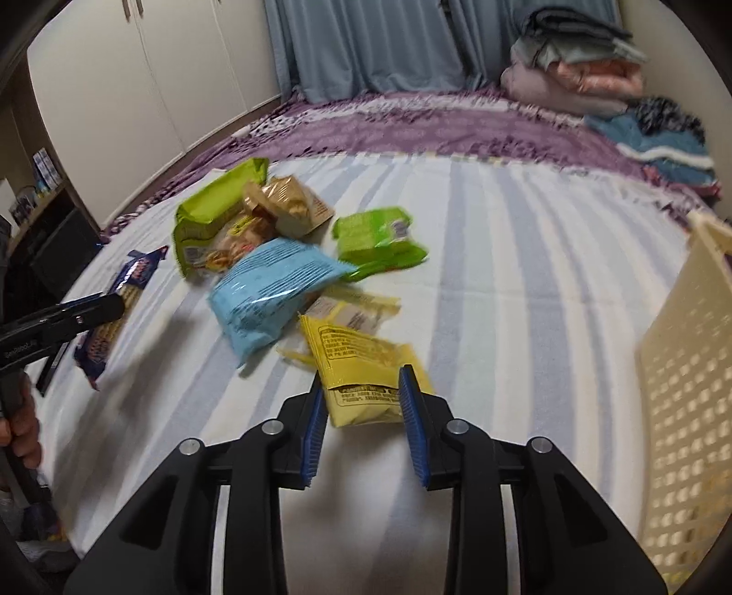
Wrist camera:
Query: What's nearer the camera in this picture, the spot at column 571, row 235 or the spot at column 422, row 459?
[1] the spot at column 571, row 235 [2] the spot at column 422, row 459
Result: [2]
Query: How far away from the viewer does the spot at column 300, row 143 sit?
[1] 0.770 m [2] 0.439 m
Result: [1]
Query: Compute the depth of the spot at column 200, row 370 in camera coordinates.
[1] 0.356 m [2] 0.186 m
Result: [2]
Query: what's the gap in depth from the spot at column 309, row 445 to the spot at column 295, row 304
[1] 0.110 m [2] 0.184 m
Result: [1]
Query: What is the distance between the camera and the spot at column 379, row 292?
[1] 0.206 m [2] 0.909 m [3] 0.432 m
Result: [1]
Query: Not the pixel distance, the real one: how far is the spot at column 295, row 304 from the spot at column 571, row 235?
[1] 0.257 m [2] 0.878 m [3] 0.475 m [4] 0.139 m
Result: [1]
